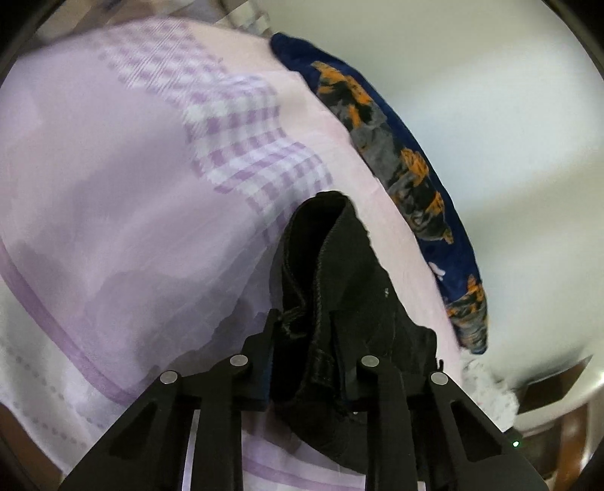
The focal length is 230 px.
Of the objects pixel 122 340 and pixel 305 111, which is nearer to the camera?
pixel 122 340

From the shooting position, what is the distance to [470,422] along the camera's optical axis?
0.04 m

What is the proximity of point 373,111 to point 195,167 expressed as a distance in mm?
348

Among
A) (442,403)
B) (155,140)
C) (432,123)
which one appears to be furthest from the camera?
(432,123)

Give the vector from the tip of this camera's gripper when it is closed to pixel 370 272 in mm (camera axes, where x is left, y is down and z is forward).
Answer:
(-50, -23, 36)

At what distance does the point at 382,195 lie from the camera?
38.9cm

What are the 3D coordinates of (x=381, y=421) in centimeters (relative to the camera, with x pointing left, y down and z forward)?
(-2.1, 4.5, 4.9)

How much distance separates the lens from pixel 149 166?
0.10 metres

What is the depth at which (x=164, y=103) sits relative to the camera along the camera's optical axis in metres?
0.10

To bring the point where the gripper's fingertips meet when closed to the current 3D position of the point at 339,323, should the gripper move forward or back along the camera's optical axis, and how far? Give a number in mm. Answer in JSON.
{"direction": "back", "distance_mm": 30}

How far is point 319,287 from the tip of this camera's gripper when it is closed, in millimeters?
28

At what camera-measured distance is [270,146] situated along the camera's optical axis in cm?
19.1

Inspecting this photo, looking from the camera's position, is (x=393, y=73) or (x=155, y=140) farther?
(x=393, y=73)

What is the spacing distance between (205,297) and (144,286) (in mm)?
31

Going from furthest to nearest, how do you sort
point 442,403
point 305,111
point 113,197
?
1. point 305,111
2. point 113,197
3. point 442,403

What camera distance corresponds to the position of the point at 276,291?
0.15 meters

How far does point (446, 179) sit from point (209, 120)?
0.57 m

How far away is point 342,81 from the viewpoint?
0.32 metres

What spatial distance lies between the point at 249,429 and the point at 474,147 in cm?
65.6

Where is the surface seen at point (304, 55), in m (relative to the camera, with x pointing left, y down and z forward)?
(-0.002, -0.353, 0.297)

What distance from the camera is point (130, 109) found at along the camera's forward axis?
0.09 metres

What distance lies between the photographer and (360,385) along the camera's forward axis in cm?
6.9

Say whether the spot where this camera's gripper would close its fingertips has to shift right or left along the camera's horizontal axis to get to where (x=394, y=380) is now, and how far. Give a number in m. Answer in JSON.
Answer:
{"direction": "right", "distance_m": 0.030}

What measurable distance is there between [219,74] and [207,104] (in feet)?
0.25

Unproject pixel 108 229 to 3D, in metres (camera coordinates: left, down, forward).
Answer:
(0.090, -0.012, 0.079)

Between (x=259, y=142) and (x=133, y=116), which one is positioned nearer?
(x=133, y=116)

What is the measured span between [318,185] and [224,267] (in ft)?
0.48
